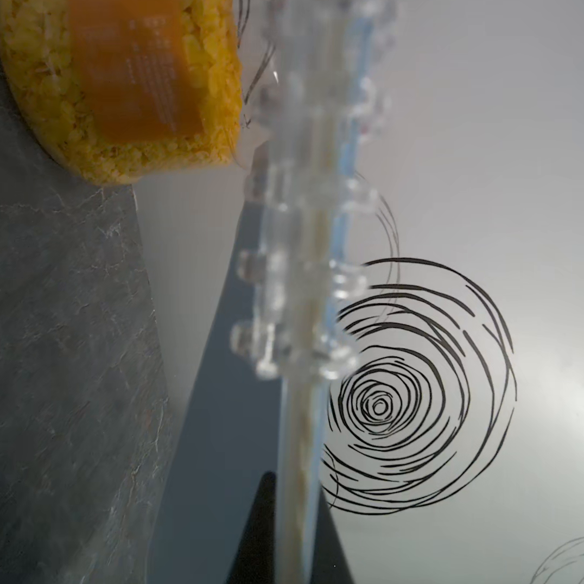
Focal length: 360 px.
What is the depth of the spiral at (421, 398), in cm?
45.3
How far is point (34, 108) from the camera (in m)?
0.204
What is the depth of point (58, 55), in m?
0.195
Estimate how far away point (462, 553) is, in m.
0.503
